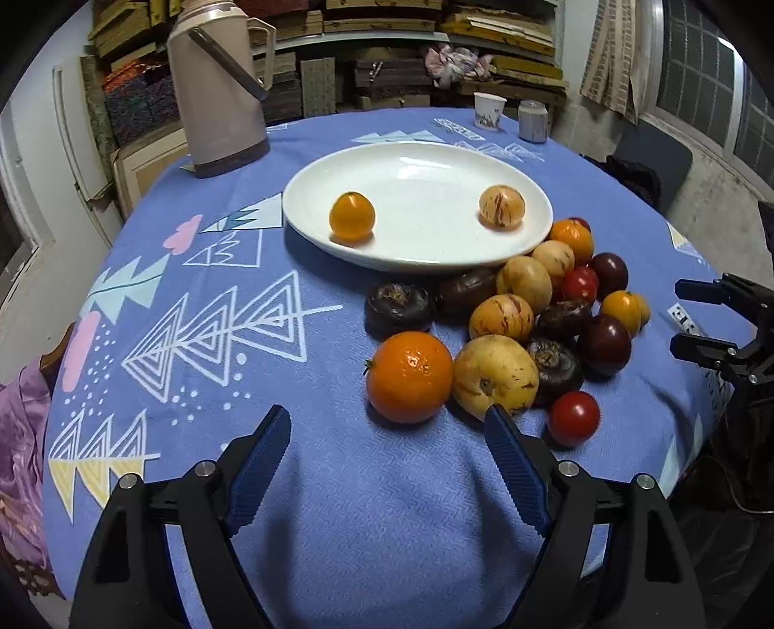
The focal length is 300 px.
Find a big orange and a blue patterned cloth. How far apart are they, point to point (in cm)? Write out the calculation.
Big orange: at (412, 367), depth ≈ 13.1 cm
Blue patterned cloth: at (213, 315), depth ≈ 20.3 cm
Difference across the image ≈ 14.9 cm
Depth difference = 20.3 - 13.1 = 7.2 cm
Total distance = sqrt(difference across the image^2 + depth difference^2) = sqrt(14.9^2 + 7.2^2) = 16.5 cm
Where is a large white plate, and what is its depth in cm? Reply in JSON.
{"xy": [423, 188], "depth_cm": 30.3}
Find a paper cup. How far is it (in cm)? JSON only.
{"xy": [490, 105], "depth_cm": 47.3}
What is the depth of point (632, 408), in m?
0.14
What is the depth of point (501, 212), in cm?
23.4
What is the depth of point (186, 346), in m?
0.18
